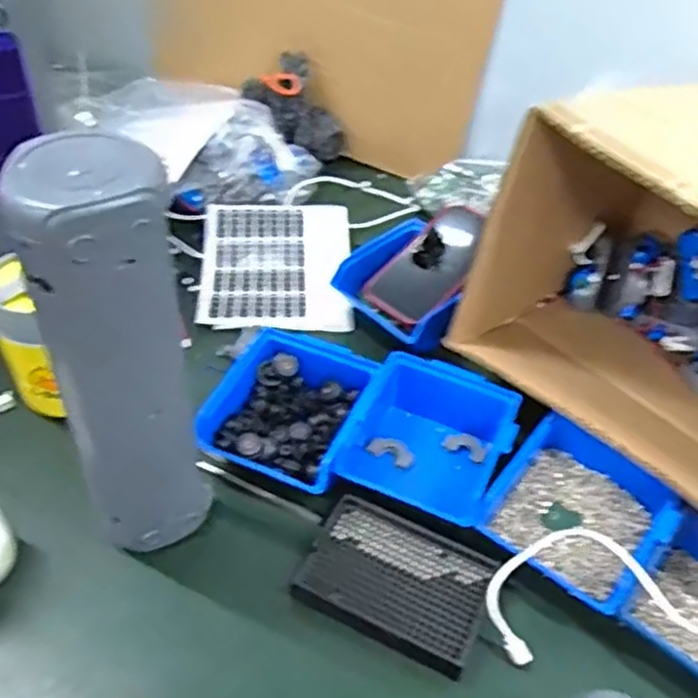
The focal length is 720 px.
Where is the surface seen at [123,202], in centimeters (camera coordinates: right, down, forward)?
(-11.2, -7.2, 36.1)

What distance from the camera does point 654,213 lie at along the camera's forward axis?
0.779 meters

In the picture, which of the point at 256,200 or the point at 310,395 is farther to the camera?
the point at 256,200

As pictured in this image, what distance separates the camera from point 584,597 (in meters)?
0.514

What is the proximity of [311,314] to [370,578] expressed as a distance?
31.4 centimetres

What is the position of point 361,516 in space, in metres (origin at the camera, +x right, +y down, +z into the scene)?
(0.010, 0.136, 0.583)

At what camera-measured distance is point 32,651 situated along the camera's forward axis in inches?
20.14

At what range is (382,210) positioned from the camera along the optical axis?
35.76 inches

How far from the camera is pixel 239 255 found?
2.734 ft

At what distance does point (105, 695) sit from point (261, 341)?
0.303m

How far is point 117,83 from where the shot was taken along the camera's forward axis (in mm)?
1056

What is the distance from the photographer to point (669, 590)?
0.551m

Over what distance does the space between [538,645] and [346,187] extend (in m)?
0.604

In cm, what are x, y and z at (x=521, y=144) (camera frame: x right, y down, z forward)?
(12.7, -15.1, 53.9)

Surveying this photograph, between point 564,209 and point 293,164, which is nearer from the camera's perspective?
point 564,209

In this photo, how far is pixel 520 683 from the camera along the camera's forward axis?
0.498 metres

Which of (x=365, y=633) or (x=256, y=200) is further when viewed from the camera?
(x=256, y=200)

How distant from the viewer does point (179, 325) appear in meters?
0.451

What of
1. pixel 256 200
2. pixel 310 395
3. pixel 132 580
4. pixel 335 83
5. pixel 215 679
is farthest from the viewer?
pixel 335 83

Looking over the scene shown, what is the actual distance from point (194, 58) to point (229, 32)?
0.059 metres

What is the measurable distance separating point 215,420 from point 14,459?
0.205 meters

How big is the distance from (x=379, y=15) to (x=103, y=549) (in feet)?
2.574

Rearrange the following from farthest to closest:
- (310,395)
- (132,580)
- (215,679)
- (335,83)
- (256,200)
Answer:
(335,83) > (256,200) > (310,395) > (132,580) > (215,679)
